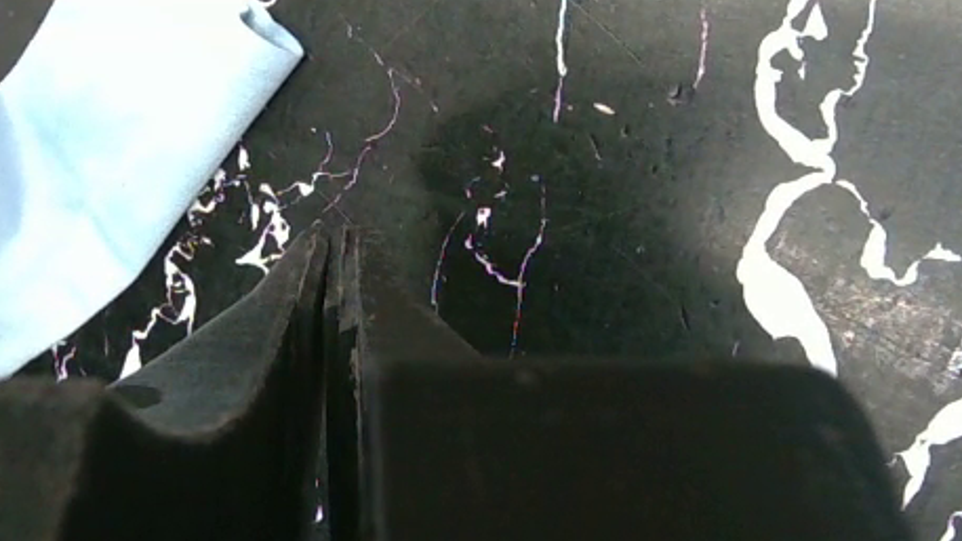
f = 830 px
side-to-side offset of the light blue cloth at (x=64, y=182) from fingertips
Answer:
left: 3.0 inches
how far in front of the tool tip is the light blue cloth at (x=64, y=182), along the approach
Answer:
2.2 inches
